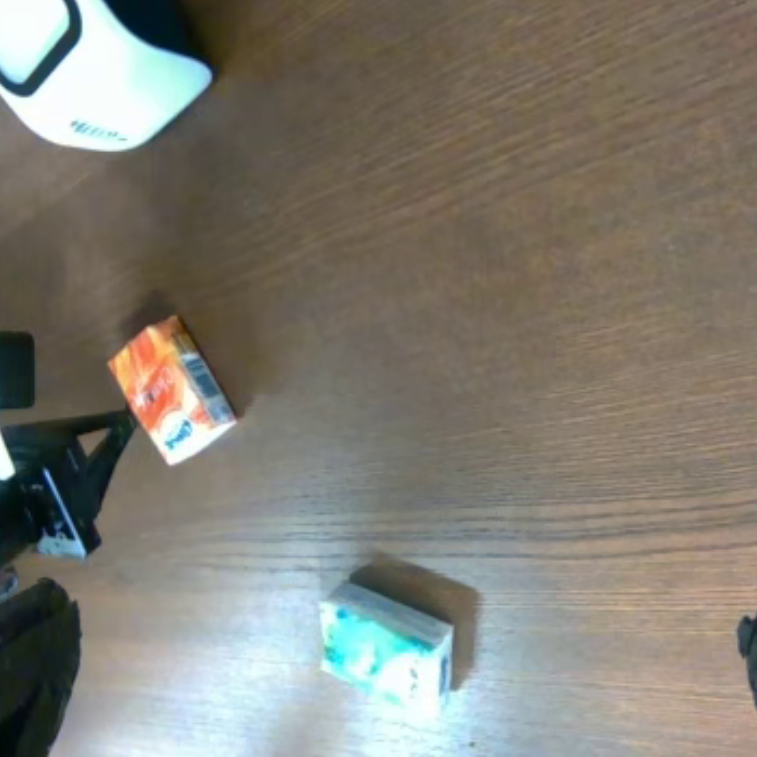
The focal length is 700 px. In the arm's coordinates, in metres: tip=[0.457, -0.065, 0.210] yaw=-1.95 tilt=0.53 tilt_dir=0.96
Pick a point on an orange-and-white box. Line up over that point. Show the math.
Orange-and-white box: pixel (180, 403)
Going straight down, the gripper lands at: (689, 310)
Gap right in the image ≈ -0.267 m
Gap up in the image ≈ -0.084 m
Image right, in the arm's axes = (cos(yaw), sin(yaw)) = (cos(-1.95), sin(-1.95)) = (-0.370, -0.929)
Image up, in the arm's axes = (-sin(yaw), cos(yaw)) = (0.929, -0.370)
Move = gap right * image right + gap up * image up = -0.267 * (-0.370, -0.929) + (-0.084) * (0.929, -0.370) = (0.021, 0.279) m
Target = tip + move = (0.457, -0.065) + (0.021, 0.279) = (0.478, 0.214) m
Distance to move = sqrt(0.021^2 + 0.279^2) = 0.280 m
Lined up before the move (within 0.02 m)? 0.280 >= 0.02, so no
